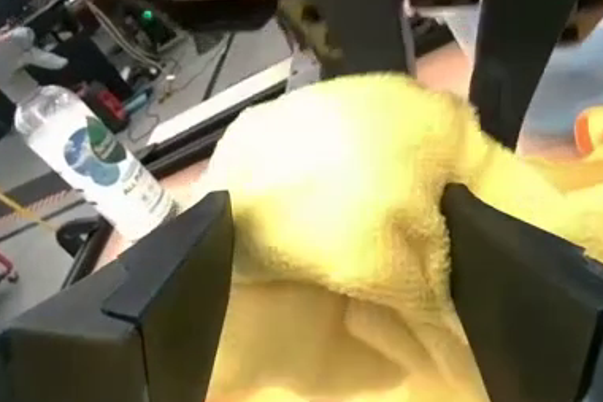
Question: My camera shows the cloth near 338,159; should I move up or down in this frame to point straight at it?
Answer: Up

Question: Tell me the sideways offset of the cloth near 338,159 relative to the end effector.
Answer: Left by 0.1 cm

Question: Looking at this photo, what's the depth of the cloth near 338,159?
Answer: 10.6 cm

